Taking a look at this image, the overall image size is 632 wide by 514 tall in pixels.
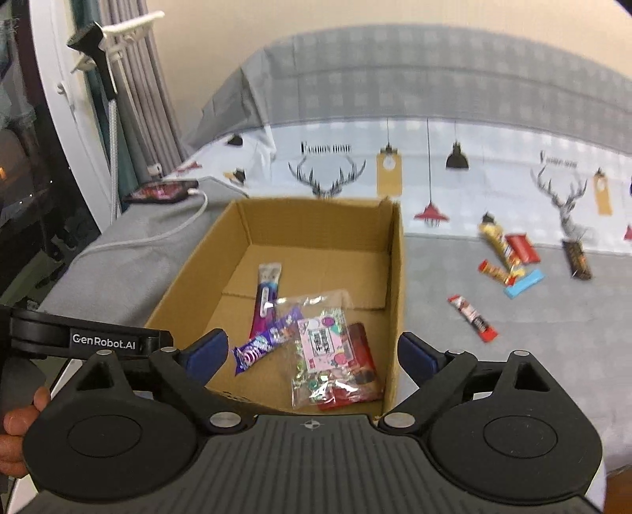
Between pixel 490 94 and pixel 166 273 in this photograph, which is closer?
pixel 166 273

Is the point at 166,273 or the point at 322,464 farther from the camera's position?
the point at 166,273

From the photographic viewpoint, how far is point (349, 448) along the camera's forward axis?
49mm

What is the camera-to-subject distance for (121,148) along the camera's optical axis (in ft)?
2.345

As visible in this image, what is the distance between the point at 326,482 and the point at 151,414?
0.041 m

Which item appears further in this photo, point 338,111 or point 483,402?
point 338,111

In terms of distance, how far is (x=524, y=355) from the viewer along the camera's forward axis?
0.076m

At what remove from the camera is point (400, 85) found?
1.886 feet

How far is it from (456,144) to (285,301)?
52.4 centimetres

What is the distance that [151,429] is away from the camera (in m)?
0.048

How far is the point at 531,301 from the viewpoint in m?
0.396

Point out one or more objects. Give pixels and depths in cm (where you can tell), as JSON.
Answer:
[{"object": "red-and-black stick", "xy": [472, 318], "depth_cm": 39.5}, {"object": "phone", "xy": [161, 192], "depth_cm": 47.5}, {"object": "purple snack bag", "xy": [269, 340], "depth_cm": 36.6}, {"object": "brown cardboard box", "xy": [397, 276]}, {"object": "purple-and-silver stick pack", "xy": [267, 297], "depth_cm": 43.4}, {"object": "red packet", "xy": [361, 356], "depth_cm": 34.2}]

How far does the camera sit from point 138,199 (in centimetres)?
46.7

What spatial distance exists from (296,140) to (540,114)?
0.628 meters

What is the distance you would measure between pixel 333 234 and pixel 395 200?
0.753 feet

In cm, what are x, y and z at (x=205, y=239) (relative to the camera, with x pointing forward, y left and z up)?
(41.5, 16.1, 3.7)

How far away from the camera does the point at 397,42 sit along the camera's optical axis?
0.529 metres

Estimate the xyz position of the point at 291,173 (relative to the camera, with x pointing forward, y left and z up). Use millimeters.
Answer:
(713, 57, 226)
